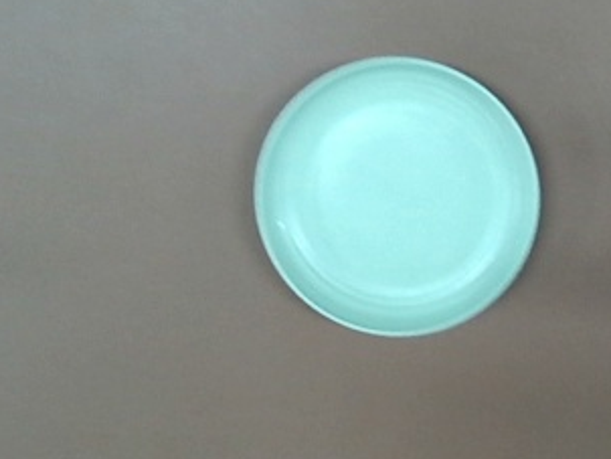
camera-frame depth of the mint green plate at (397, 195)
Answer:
574mm
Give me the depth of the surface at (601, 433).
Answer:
595mm
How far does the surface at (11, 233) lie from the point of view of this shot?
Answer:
627mm
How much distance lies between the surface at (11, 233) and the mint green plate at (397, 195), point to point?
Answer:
290mm
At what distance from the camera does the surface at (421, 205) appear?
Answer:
572mm
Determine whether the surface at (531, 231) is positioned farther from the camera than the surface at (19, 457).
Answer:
No
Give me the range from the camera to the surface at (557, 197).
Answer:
562mm
